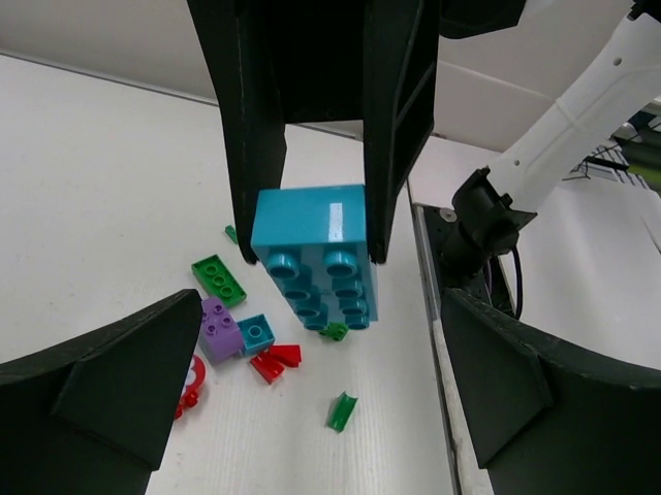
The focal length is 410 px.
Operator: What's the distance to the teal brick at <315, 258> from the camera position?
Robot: 11.3 centimetres
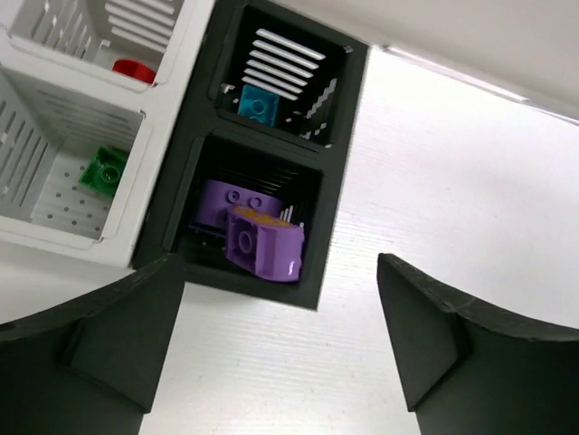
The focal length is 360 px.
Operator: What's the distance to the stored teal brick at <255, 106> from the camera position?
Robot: 31.1 centimetres
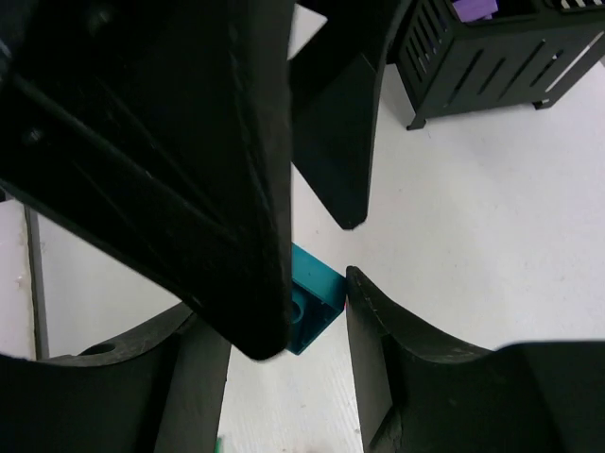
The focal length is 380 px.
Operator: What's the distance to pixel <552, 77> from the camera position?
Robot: 39.2 centimetres
